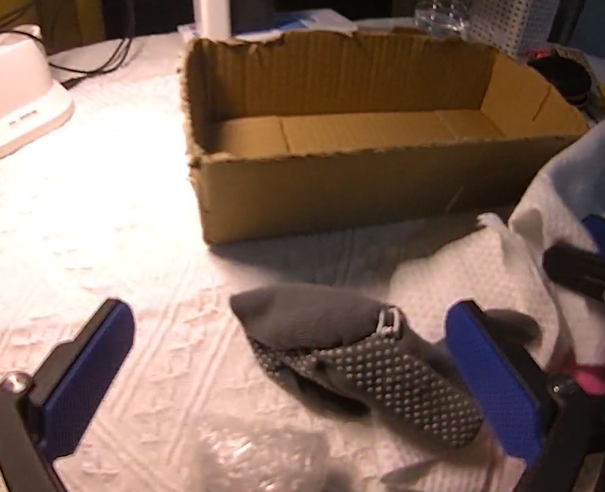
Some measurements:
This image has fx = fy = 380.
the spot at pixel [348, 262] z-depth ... 204 mm.
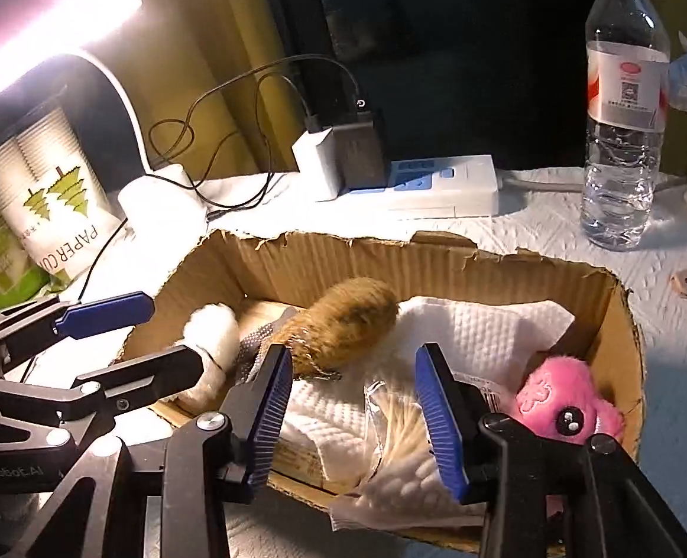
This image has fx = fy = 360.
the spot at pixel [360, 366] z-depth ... 160 mm.
